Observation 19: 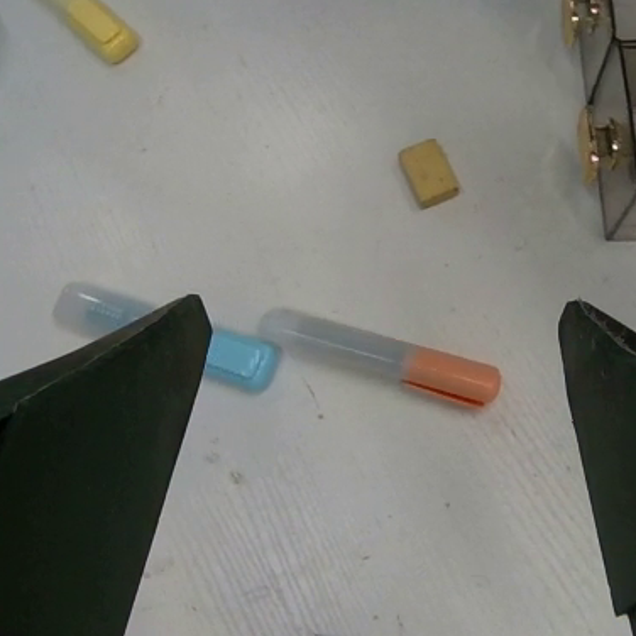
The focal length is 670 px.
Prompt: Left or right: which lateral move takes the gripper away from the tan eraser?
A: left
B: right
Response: A

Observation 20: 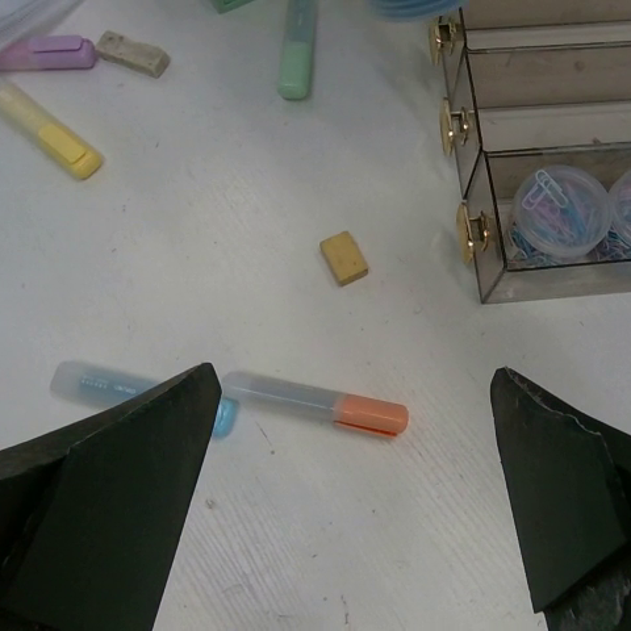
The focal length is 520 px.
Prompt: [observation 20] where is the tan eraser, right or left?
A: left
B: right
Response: A

